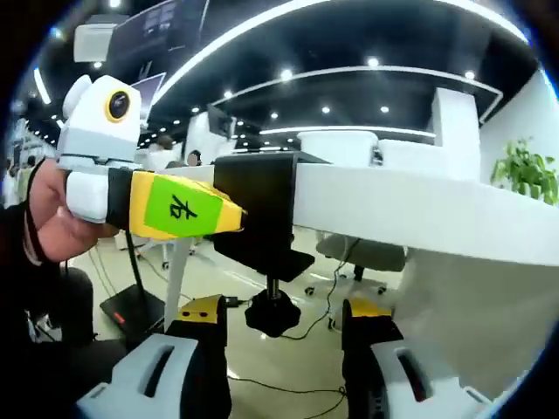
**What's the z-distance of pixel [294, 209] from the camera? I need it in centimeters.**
approximately 7.1cm

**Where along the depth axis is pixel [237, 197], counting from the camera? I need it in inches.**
approximately 3.3in

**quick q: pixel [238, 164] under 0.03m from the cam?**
no

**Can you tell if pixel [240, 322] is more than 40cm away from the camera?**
yes

